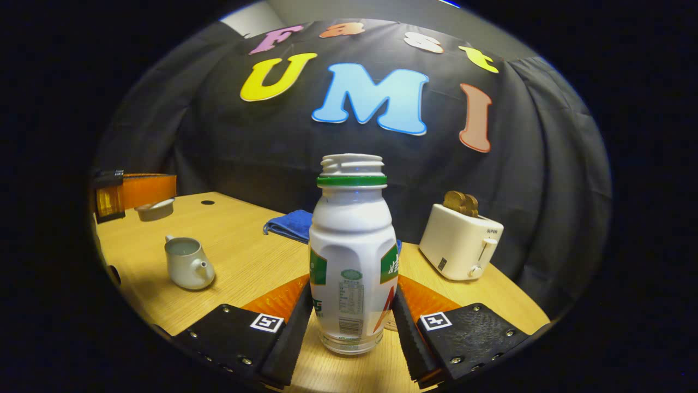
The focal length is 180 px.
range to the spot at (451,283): 28.9 centimeters
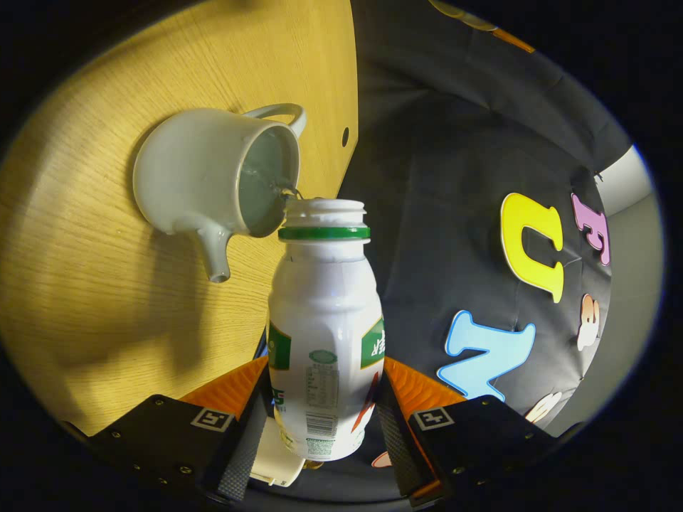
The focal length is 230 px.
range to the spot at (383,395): 8.9 centimeters
